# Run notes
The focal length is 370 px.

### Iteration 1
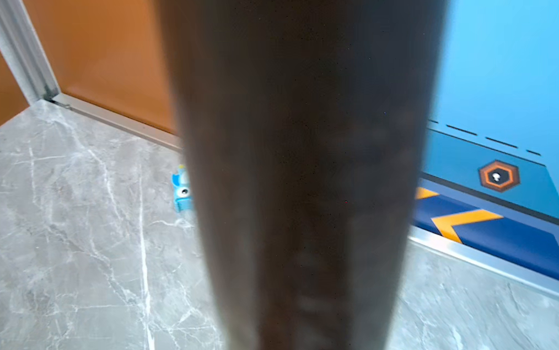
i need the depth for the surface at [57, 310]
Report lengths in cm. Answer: 43.2
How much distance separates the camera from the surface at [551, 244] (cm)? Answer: 45.4
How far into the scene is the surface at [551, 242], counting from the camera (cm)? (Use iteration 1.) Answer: 45.4

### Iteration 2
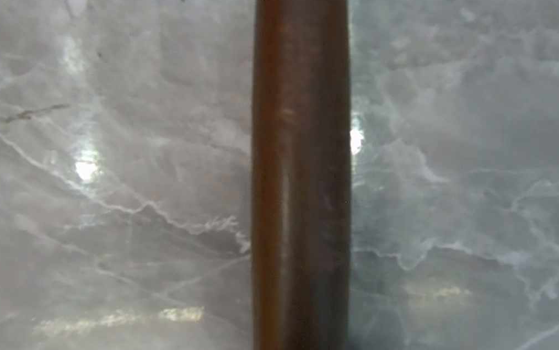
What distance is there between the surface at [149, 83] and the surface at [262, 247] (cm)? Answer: 4.8
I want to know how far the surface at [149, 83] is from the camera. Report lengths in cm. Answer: 9.3
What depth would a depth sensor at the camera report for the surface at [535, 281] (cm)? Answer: 9.1
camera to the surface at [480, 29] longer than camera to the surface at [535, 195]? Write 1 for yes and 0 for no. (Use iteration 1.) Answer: 0
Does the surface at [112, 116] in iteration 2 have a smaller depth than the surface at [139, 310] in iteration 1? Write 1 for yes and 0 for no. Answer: 1

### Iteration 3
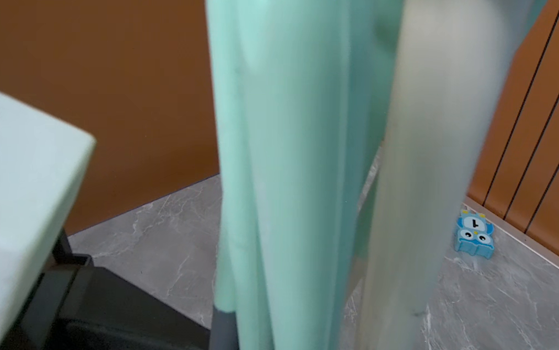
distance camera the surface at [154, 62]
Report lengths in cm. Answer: 55.6
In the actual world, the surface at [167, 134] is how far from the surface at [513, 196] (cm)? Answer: 56.5
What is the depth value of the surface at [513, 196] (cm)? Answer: 56.4
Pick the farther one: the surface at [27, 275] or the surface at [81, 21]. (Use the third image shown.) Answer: surface at [81, 21]
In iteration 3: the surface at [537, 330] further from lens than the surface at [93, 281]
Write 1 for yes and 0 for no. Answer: 1
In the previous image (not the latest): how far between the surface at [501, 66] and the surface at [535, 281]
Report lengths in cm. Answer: 5.2
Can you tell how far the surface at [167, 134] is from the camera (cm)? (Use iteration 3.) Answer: 62.0
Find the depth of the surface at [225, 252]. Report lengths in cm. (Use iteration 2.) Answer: 9.7
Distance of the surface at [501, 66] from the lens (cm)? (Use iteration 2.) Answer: 8.6
